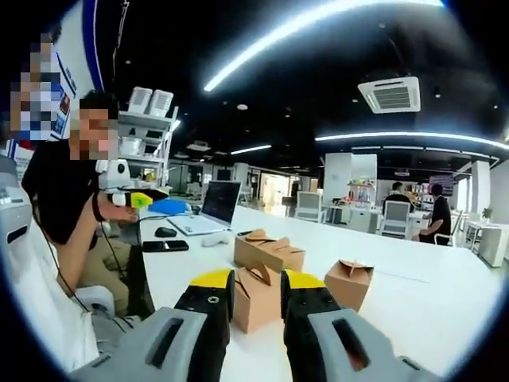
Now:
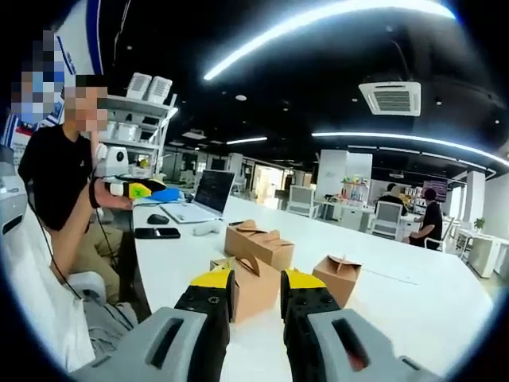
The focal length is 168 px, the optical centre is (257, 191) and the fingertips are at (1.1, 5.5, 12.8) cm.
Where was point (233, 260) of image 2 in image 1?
[243, 270]
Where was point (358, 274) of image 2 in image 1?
[371, 277]
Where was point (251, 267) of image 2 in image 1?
[261, 277]
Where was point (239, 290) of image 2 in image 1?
[250, 300]
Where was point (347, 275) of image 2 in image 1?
[360, 279]
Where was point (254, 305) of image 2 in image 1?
[266, 315]
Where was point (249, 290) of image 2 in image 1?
[260, 300]
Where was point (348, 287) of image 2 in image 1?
[362, 291]
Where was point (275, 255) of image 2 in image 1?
[286, 263]
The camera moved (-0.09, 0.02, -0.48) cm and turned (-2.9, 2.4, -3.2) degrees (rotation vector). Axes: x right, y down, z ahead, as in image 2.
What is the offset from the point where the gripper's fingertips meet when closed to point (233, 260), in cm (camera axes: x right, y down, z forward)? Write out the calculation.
Same point in image 1: (243, 270)
Lens distortion: small
Without the rotation = (243, 270) rotated by (2.9, -2.4, 3.2) degrees = (232, 259)
Shift in x = 232 - 233 = -1 px, too small to triangulate
Depth ≈ 29.1 cm
Right of the camera ≈ -4.5 cm
Down from the camera ≈ 12.6 cm
From the fingertips = (right, down, depth) - fingertips = (-4.5, 12.6, 29.1) - (1.1, 5.5, 12.8) = (-5.6, 7.1, 16.3) cm
Between the fingers? no
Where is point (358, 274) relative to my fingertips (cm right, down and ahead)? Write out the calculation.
Same point in image 1: (371, 277)
Lens distortion: too large to triangulate
Depth ≈ 26.6 cm
Right of the camera ≈ 20.6 cm
Down from the camera ≈ 17.0 cm
From the fingertips = (right, down, depth) - fingertips = (20.6, 17.0, 26.6) - (1.1, 5.5, 12.8) = (19.5, 11.5, 13.8) cm
Between the fingers? no
